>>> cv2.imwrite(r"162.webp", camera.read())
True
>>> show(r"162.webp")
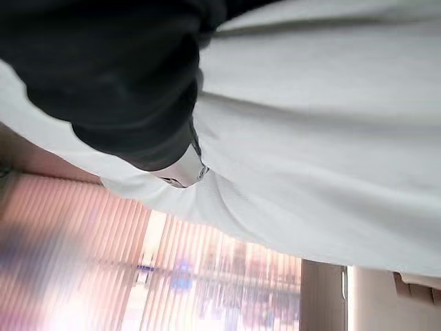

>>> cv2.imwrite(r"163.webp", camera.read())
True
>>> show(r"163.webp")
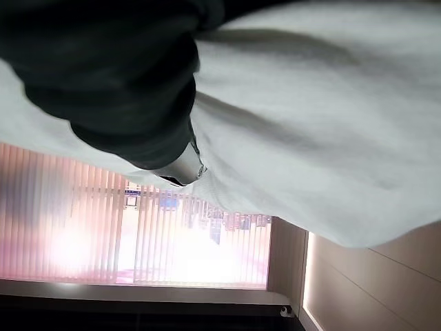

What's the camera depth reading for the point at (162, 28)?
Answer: About 6.1 centimeters.
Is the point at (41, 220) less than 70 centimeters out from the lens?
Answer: no
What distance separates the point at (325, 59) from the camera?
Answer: Its depth is about 7.6 centimeters.
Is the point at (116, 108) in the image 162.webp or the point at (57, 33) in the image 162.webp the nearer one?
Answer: It looks like the point at (57, 33) in the image 162.webp is nearer.
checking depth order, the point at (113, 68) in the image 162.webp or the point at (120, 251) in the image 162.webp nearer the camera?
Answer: The point at (113, 68) in the image 162.webp is in front.
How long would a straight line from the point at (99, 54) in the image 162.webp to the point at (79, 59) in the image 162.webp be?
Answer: About 0.8 centimeters apart.
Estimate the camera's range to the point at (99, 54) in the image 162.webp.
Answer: The camera is 9.1 centimeters from the point at (99, 54) in the image 162.webp.
